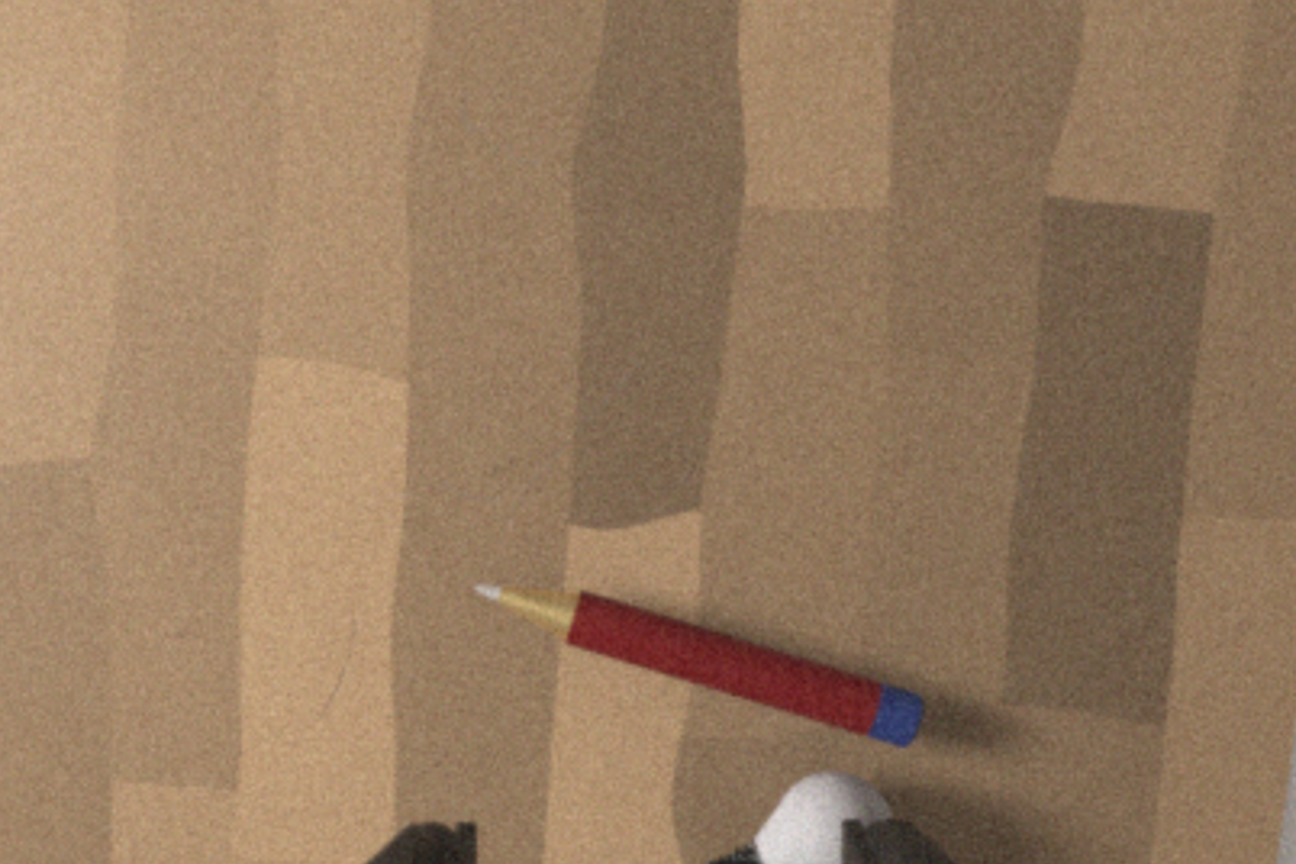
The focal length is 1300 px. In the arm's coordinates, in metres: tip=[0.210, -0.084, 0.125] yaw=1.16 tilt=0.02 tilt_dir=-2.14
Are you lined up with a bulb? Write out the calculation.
Bulb: pixel (797, 843)
Spot straight below the gripper: (670, 642)
Error right in the image: about 0.025 m
Error up in the image: about -0.037 m
Image right, in the arm's axes = (cos(yaw), sin(yaw)) = (cos(1.16), sin(1.16)) = (0.399, 0.917)
Image up, in the arm's axes = (-sin(yaw), cos(yaw)) = (-0.917, 0.399)
Move = error right * image right + error up * image up = 0.025 * (0.399, 0.917) + (-0.037) * (-0.917, 0.399) = (0.044, 0.008) m
Goal = tip + move = (0.210, -0.084) + (0.044, 0.008) = (0.254, -0.076) m
Distance to move = sqrt(0.044^2 + 0.008^2) = 0.045 m
Lined up (within 0.02 m)? 0.045 >= 0.02, so no
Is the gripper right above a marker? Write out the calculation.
Marker: pixel (720, 662)
Spot straight below the gripper: (670, 642)
Error right in the image: about 0.011 m
Error up in the image: about -0.004 m
Image right, in the arm's axes = (cos(yaw), sin(yaw)) = (cos(1.16), sin(1.16)) = (0.399, 0.917)
Image up, in the arm's axes = (-sin(yaw), cos(yaw)) = (-0.917, 0.399)
Move = error right * image right + error up * image up = 0.011 * (0.399, 0.917) + (-0.004) * (-0.917, 0.399) = (0.008, 0.008) m
Goal = tip + move = (0.210, -0.084) + (0.008, 0.008) = (0.218, -0.076) m
Distance to move = sqrt(0.008^2 + 0.008^2) = 0.011 m
Lined up (within 0.02 m)? 0.011 < 0.02, so yes
